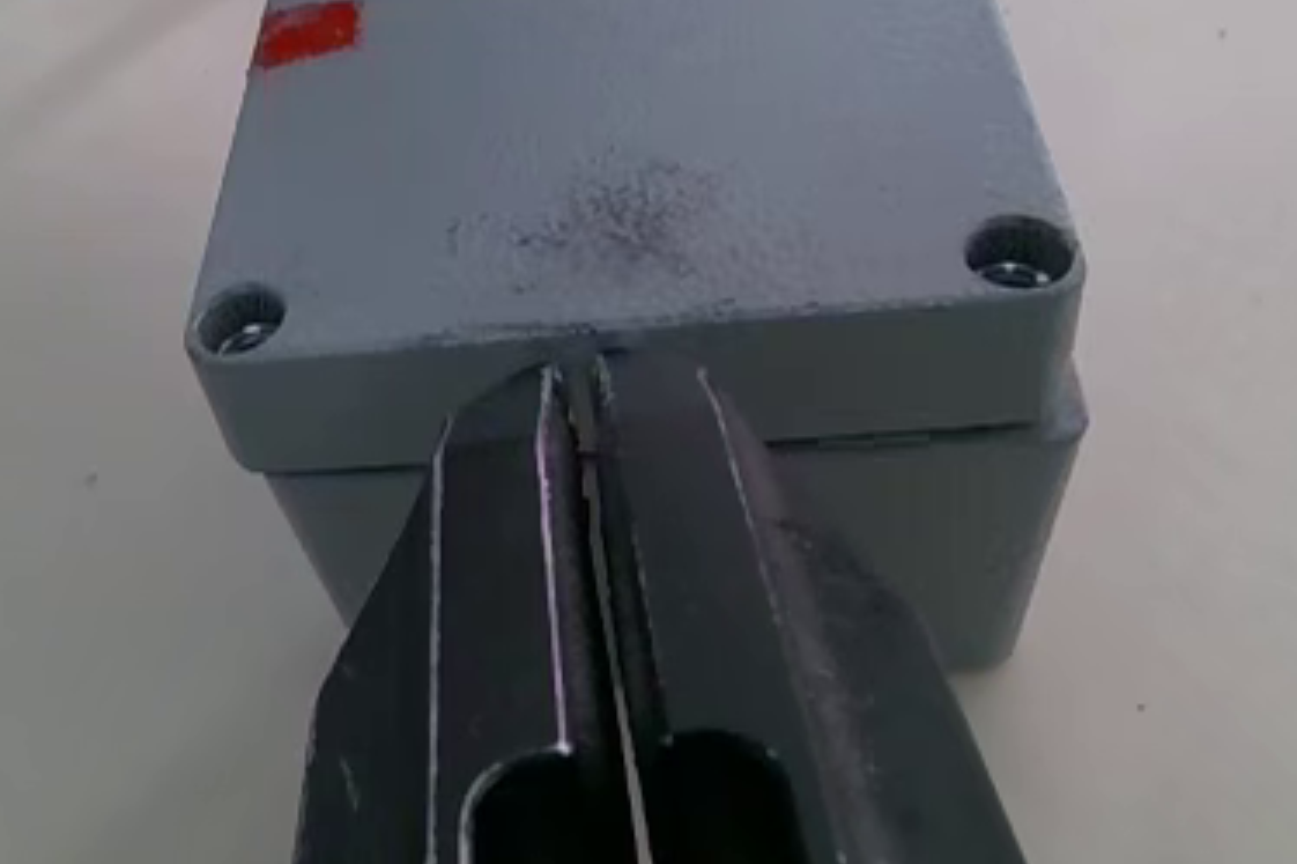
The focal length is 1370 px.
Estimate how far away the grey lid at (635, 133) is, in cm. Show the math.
Real size ≈ 6.5 cm
Opposite edges: (231, 154), (1031, 114)
Size in pixels = √((1031 − 231)² + (154 − 114)²) = 801 px
Depth = focal length × real size / size in pixels = 1370 × 6.5 / 801 = 11.1 cm
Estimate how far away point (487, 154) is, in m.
0.114
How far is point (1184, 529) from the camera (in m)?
0.137
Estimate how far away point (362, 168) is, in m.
0.115
